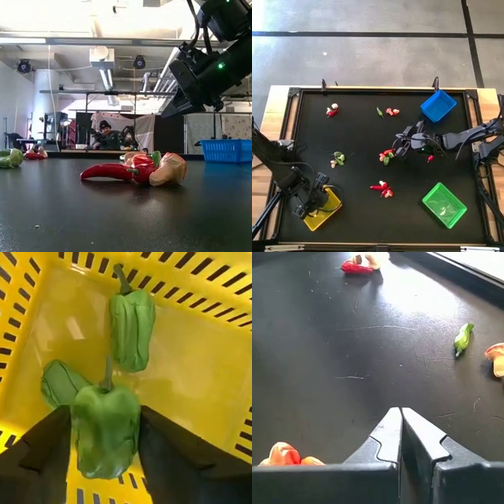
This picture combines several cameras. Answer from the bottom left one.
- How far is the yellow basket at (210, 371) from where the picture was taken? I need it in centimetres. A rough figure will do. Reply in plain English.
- The z-distance from the camera to the yellow basket at (210, 371) is 15 cm.
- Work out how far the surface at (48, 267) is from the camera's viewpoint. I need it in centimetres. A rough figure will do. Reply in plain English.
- Along the camera's viewing axis, the surface at (48, 267) is 12 cm out.
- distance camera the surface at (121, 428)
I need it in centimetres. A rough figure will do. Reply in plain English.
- The distance from the camera to the surface at (121, 428) is 10 cm.
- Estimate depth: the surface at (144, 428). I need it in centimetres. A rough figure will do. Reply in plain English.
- The surface at (144, 428) appears at a camera distance of 9 cm.
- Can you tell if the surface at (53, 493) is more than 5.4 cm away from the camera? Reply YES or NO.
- YES
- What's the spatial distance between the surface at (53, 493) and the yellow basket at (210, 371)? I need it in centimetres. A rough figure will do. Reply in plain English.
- In the real scene, the surface at (53, 493) and the yellow basket at (210, 371) are separated by 11 cm, point to point.
